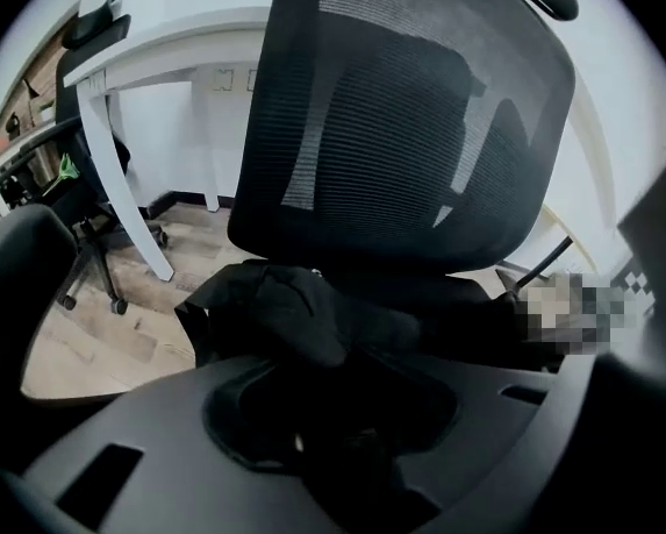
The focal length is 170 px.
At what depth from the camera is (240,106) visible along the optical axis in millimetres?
499

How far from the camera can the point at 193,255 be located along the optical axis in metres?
0.662

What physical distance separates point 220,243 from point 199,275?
18.5 cm

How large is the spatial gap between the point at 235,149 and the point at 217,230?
40.4cm

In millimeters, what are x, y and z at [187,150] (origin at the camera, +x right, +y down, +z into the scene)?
(-721, -573, 608)

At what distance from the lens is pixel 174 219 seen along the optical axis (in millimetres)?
741

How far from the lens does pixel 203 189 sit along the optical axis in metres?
0.768

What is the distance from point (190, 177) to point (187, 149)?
155 millimetres

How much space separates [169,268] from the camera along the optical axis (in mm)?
560

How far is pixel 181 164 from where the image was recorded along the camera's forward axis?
2.147 feet

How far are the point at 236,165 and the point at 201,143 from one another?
211 millimetres

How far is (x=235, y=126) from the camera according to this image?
562 mm

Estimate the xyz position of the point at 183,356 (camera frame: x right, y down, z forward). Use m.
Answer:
(-0.501, 0.310, 0.446)

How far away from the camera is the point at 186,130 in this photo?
536 mm

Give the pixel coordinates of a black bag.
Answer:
[305,313]
